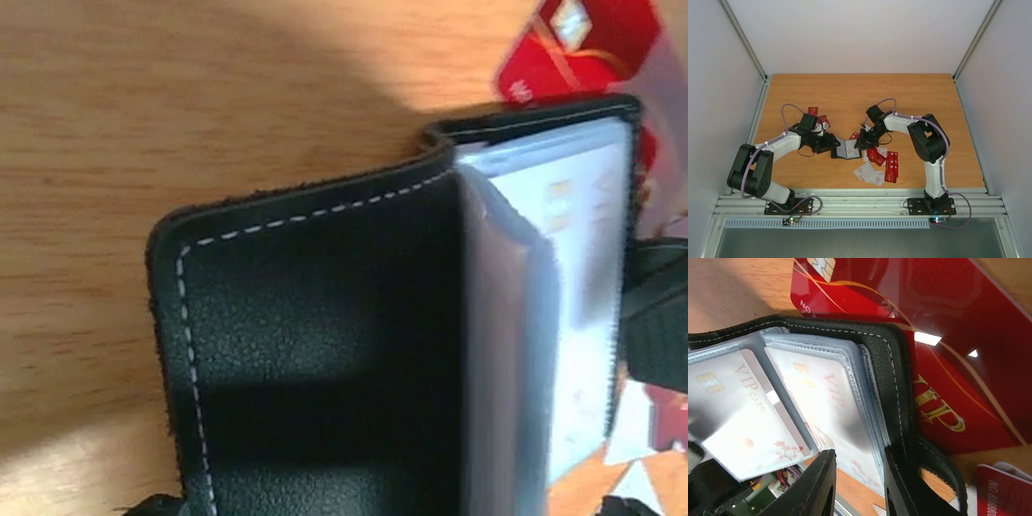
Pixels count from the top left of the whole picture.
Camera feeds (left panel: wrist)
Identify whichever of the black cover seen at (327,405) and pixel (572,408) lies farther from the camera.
pixel (572,408)

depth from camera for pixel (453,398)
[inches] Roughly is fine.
5

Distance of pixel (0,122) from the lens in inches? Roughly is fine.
4

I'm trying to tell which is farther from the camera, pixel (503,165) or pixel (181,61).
pixel (503,165)

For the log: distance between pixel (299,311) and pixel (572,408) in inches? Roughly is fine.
4

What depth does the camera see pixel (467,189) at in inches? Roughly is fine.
4

